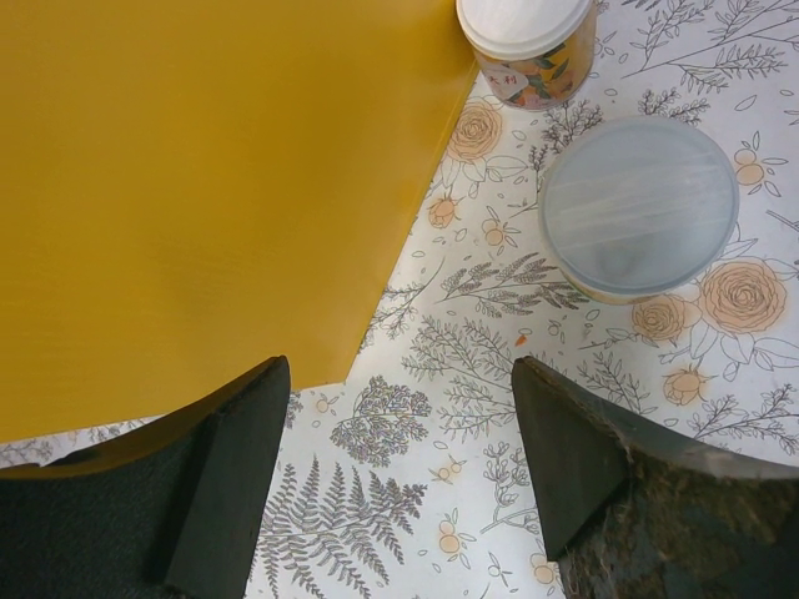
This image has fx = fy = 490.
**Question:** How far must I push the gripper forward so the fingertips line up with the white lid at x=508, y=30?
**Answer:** 17.0 centimeters

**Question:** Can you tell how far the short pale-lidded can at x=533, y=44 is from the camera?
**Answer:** 23.1 centimeters

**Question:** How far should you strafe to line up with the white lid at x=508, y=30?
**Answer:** right: 5.1 centimeters

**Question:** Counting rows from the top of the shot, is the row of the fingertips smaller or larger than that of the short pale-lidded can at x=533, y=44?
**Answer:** larger

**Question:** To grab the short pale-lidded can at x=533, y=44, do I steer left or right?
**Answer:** right

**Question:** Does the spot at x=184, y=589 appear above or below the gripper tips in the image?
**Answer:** below

